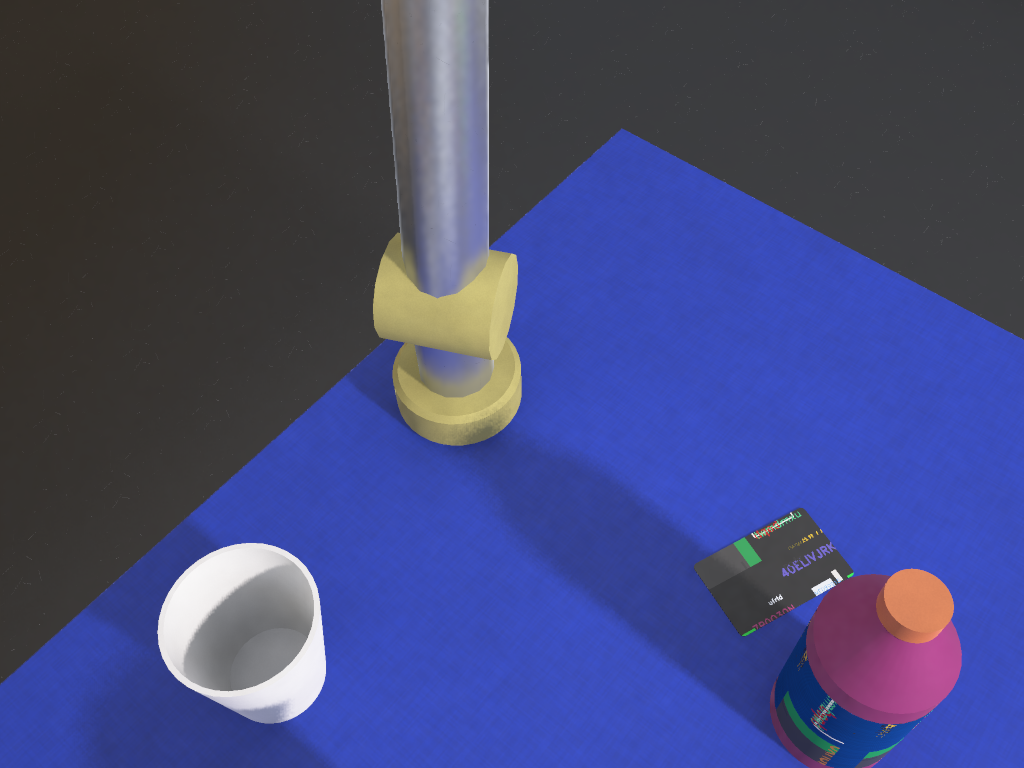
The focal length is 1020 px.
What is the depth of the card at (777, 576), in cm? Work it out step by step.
Actual size ~ 5.2 cm
Opposite edges: (753, 533), (794, 607)
Apparent size = sqrt((794 - 753)**2 + (607 - 533)**2) = 85 px
Depth = focal length * actual size / apparent size = 1020 * 5.2 / 85 = 62.4 cm
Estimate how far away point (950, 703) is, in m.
0.589
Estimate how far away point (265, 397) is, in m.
1.734
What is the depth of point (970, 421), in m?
0.697
